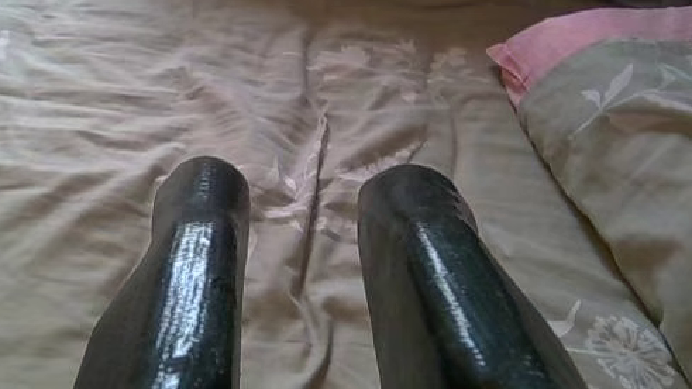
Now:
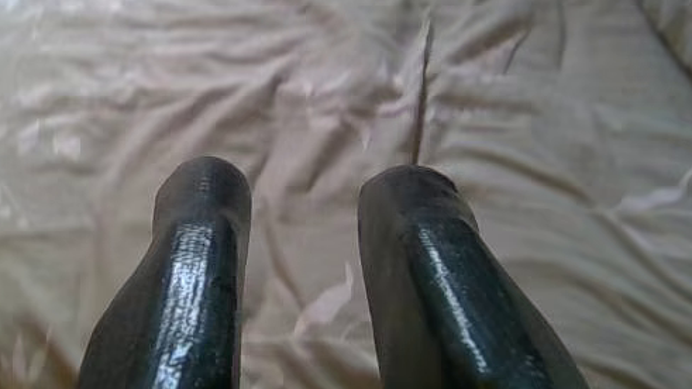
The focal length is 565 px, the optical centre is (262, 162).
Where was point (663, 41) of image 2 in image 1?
[547, 167]
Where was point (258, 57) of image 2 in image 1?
[139, 142]
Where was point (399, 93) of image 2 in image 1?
[290, 198]
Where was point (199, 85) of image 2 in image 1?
[66, 167]
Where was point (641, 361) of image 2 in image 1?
out of view
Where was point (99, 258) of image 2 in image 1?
out of view
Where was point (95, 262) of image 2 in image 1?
out of view
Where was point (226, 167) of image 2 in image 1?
on the gripper
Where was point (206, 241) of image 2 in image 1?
on the gripper
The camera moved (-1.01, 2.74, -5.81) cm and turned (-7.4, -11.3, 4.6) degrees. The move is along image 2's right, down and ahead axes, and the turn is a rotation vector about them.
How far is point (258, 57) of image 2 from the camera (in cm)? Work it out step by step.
In image 1: (139, 142)
Lens distortion: small
Without the rotation = (139, 142) rotated by (7.4, 11.3, -4.6) degrees = (247, 75)
Shift in y = 75 - 57 = 18 px
Pixels from centre = 75 - 162 = -87 px
Depth = (focal length · move down - pixels from centre · move ahead) / shift = (565 · 2.74 - (-87) · (-5.81)) / 18 = (1548.1 - 505.47) / 18 = 1042.63 / 18 = 57.9 cm
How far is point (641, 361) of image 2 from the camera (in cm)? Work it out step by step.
In image 1: out of view, so can't triangulate
Depth ≈ 38.4 cm
